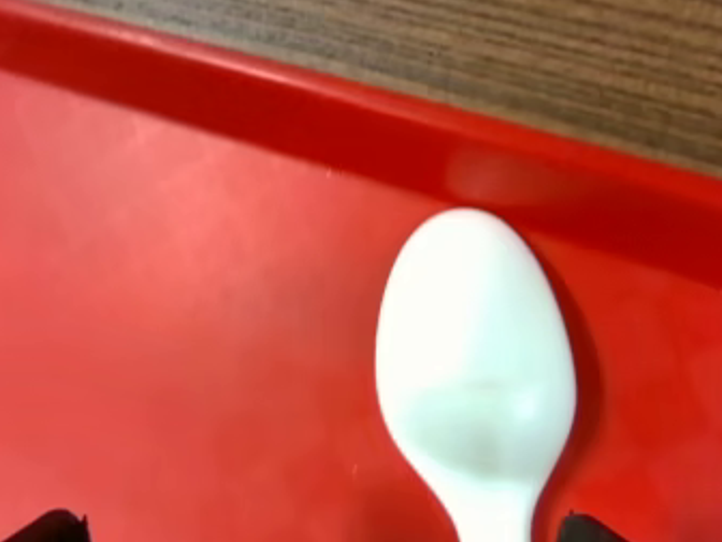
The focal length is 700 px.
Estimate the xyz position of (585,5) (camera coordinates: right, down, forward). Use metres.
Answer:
(0.041, -0.048, 0.131)

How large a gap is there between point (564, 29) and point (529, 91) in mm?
13

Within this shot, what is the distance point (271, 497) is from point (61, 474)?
5.2cm

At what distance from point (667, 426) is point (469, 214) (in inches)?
1.95

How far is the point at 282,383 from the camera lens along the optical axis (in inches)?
5.50

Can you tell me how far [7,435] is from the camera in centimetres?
15.7

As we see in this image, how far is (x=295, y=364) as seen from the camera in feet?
0.456

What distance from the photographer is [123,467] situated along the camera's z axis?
5.84 inches

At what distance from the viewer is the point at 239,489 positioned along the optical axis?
141mm

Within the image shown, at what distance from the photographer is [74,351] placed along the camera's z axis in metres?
0.153

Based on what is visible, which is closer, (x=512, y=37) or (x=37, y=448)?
(x=512, y=37)

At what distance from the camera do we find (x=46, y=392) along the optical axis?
15.5 centimetres

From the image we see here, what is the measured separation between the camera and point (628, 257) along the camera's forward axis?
12.3 cm

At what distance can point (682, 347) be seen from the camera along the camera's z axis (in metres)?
0.121

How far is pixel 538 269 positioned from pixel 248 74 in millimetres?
64

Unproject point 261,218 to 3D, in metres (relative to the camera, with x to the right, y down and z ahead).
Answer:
(-0.021, -0.011, 0.143)

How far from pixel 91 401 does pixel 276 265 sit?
0.053m

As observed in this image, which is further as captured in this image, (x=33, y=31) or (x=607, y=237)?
(x=33, y=31)

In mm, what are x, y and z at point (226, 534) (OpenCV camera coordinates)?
(-28, 55, 141)

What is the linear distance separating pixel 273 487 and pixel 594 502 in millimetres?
60
